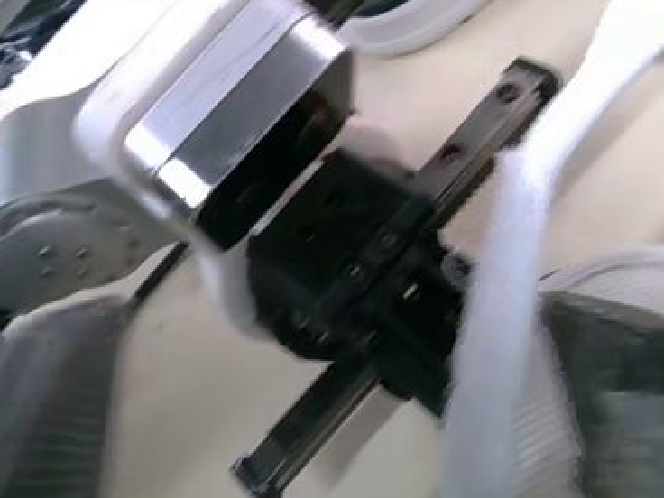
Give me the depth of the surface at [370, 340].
163 mm from the camera.
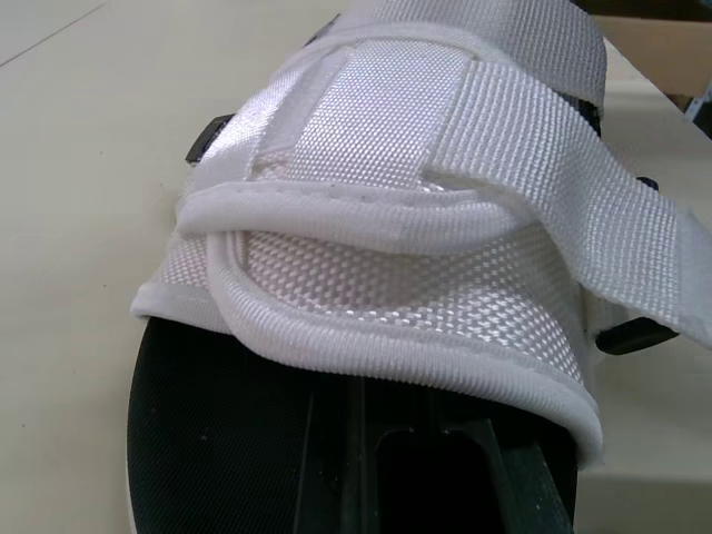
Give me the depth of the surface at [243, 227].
68 mm from the camera.
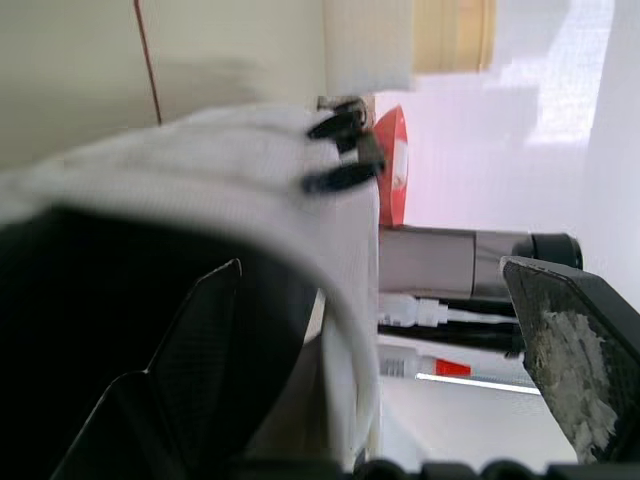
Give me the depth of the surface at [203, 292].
76 mm from the camera.
